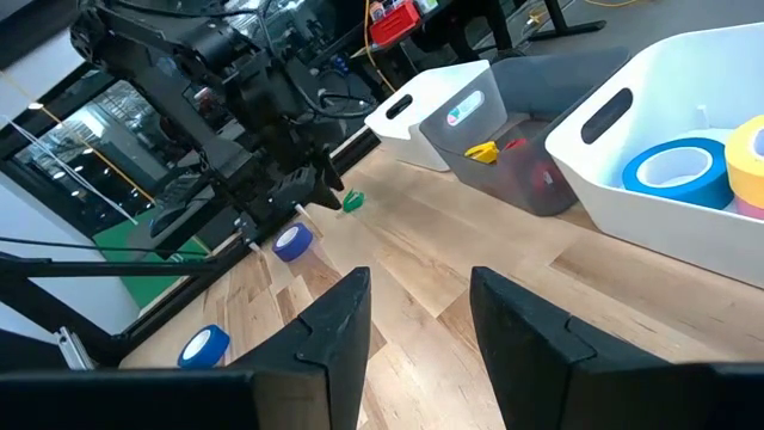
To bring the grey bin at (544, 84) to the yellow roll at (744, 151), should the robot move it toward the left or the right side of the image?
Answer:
right
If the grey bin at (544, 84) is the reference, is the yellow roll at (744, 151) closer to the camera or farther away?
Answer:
closer
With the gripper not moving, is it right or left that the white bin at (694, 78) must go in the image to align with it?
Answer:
left
